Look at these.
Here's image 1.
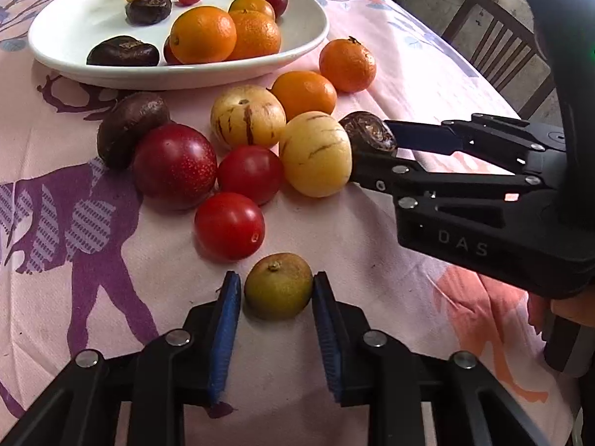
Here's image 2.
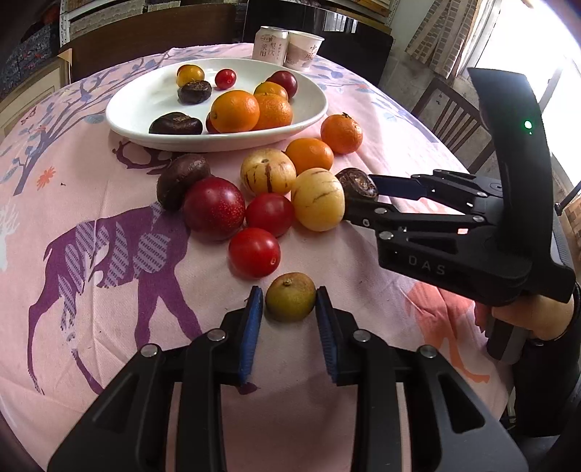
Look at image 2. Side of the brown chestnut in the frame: left.
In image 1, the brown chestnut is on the left.
